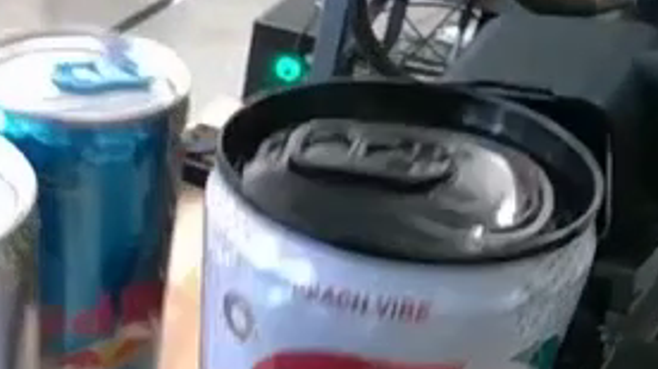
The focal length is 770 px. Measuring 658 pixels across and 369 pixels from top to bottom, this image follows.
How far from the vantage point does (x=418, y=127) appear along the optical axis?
0.143m

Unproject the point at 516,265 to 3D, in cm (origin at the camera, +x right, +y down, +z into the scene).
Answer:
(2.4, 1.1, 10.9)

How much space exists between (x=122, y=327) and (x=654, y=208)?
0.137 m

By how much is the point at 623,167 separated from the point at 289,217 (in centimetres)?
11.5

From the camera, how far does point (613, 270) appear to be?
20.7cm

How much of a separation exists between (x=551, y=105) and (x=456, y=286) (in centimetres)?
9.4

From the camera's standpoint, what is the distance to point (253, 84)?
2.263 m

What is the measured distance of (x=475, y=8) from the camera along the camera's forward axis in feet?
5.286

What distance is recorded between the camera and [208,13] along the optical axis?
377.6 centimetres

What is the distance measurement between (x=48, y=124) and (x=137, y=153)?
0.021 m

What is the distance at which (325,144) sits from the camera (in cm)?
12.9

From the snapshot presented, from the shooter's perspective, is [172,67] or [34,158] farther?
[172,67]

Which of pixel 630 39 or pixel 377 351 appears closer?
pixel 377 351

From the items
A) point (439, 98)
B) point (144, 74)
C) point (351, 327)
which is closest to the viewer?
point (351, 327)

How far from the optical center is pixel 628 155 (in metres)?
0.197

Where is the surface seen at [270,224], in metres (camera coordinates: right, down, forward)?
(-0.008, 0.006, 0.108)

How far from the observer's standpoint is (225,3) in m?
3.913

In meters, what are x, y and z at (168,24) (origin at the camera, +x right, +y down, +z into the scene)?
(-0.744, -0.728, 3.567)

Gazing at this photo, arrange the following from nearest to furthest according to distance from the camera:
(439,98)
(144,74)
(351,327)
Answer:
1. (351,327)
2. (439,98)
3. (144,74)

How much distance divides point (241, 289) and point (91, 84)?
3.41 inches

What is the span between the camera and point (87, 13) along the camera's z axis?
3.539m

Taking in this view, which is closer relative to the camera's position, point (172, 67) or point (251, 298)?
point (251, 298)

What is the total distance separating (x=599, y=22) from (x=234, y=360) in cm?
14.0
